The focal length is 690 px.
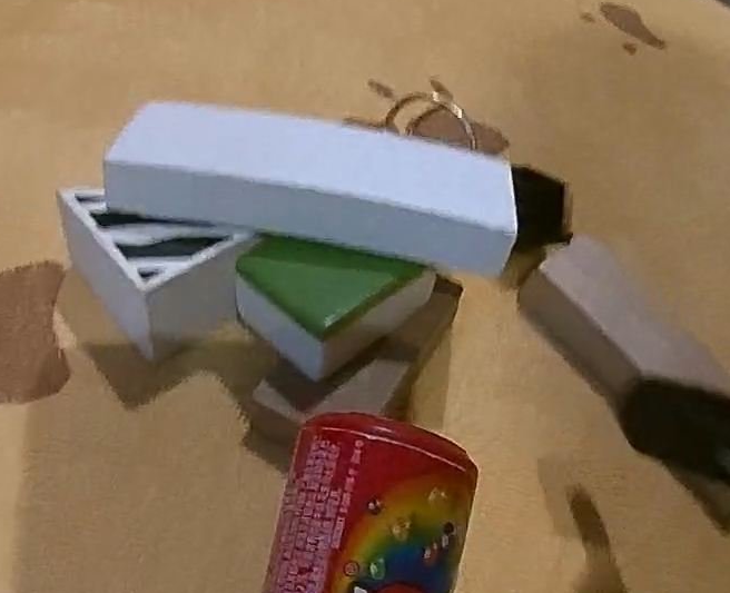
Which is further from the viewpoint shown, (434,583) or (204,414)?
(204,414)

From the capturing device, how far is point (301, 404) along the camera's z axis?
0.147 metres

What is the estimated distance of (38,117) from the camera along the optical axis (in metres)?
0.208

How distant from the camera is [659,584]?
0.156m

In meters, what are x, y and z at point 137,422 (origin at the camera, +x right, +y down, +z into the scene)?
(-0.053, 0.028, 0.152)

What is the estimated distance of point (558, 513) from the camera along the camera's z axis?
16.1 cm

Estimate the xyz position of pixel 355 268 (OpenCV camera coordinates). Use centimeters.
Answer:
(-0.2, -0.6, 15.0)

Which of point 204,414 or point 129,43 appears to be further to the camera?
point 129,43

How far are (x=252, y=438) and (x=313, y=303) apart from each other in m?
0.037

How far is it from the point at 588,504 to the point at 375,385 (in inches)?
2.56

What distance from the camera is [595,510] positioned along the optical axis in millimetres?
165

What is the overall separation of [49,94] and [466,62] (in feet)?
0.521

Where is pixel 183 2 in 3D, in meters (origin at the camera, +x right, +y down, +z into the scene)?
(-0.071, -0.127, 0.263)

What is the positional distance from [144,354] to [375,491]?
0.288 ft

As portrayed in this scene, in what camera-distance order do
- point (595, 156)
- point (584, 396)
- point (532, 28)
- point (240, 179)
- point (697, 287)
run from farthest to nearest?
1. point (532, 28)
2. point (595, 156)
3. point (697, 287)
4. point (584, 396)
5. point (240, 179)

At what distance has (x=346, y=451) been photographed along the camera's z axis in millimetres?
99

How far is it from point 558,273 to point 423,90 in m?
0.099

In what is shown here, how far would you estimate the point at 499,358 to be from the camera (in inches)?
7.28

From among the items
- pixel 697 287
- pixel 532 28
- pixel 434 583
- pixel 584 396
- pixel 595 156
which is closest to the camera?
pixel 434 583

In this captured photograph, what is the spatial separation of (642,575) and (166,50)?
233mm

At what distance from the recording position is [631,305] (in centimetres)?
19.1

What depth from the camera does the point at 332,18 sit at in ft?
0.892
